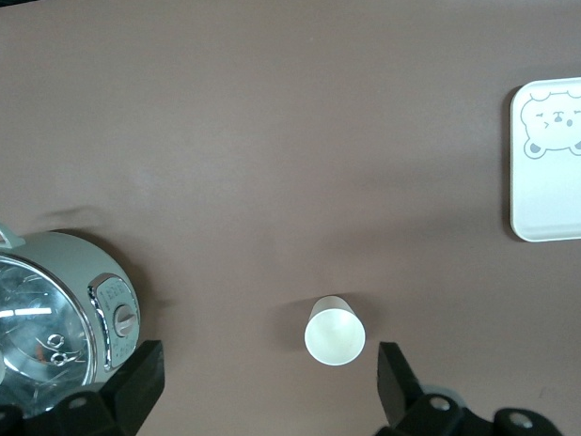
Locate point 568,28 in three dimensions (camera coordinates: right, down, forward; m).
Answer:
(0.374, -0.255, 0.489)

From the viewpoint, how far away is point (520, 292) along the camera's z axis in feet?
1.745

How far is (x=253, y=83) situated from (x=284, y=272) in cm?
27.3

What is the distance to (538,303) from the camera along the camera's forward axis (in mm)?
533

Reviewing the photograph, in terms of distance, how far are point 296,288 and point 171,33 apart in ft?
1.320

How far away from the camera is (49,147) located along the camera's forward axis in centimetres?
52.8

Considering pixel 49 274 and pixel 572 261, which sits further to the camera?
pixel 572 261

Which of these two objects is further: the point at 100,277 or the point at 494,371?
the point at 494,371

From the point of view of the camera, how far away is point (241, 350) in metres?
0.556

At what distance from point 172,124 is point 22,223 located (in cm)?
27.3

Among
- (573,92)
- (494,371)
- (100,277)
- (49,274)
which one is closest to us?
(49,274)

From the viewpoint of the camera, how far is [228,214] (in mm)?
532

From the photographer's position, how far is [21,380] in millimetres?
485

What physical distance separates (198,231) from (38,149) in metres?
0.261

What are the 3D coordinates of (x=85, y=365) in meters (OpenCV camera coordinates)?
(-0.270, 0.194, 0.473)

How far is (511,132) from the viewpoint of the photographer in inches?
19.77

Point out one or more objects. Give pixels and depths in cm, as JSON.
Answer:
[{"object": "grey-green electric cooker", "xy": [55, 315], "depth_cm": 47.9}]

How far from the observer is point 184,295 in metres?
0.549
